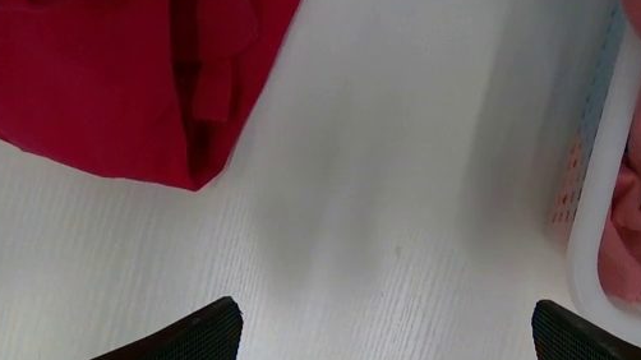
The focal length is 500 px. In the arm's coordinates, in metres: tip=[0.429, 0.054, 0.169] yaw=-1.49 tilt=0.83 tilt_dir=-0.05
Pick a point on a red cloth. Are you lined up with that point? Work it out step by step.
Red cloth: pixel (100, 105)
Where the gripper would land if lowered vertically: (349, 265)
Gap right in the image ≈ -0.114 m
Gap up in the image ≈ 0.075 m
Image right, in the arm's axes = (cos(yaw), sin(yaw)) = (cos(-1.49), sin(-1.49)) = (0.081, -0.997)
Image up, in the arm's axes = (-sin(yaw), cos(yaw)) = (0.997, 0.081)
Move = gap right * image right + gap up * image up = -0.114 * (0.081, -0.997) + 0.075 * (0.997, 0.081) = (0.066, 0.120) m
Target = tip + move = (0.429, 0.054) + (0.066, 0.120) = (0.495, 0.174) m
Distance to move = sqrt(0.066^2 + 0.120^2) = 0.137 m
Lined up (within 0.02 m)? 0.137 >= 0.02, so no
